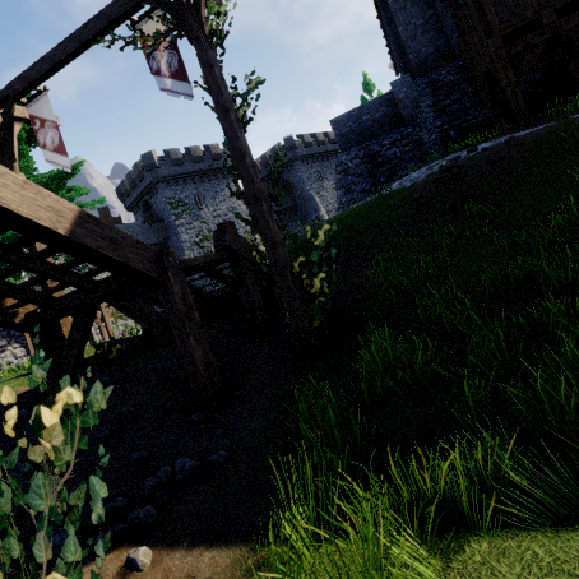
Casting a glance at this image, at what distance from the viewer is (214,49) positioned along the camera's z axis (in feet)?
23.8

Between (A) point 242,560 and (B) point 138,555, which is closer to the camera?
(A) point 242,560

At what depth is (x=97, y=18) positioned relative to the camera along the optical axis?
7.53m

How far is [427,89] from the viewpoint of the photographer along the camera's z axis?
733 inches

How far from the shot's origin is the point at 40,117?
9293 mm

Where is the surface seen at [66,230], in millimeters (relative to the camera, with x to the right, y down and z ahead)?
(-2788, -770, 4894)

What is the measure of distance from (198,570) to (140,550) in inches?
24.3

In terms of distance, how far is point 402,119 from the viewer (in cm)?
1934

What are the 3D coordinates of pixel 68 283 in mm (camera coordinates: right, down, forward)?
(-3418, -130, 6128)

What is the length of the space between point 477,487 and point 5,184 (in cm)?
519

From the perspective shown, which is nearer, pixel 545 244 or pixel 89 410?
pixel 89 410

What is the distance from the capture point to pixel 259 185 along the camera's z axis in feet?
23.8

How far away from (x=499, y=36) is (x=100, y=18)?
38.1 ft

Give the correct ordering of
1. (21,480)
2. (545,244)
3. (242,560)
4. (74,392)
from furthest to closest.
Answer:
(545,244) → (21,480) → (242,560) → (74,392)

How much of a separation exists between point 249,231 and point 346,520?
1770 inches

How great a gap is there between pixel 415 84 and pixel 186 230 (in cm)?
2899

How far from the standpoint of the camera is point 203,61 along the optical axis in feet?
22.8

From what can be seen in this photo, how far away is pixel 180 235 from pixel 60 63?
112ft

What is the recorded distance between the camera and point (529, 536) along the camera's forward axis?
2.47 meters

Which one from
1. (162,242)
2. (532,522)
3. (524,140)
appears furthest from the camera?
(162,242)

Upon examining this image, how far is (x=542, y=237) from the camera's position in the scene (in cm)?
773

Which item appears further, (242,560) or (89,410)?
(242,560)

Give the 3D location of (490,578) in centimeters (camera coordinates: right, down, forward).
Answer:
(101, 143, 231)
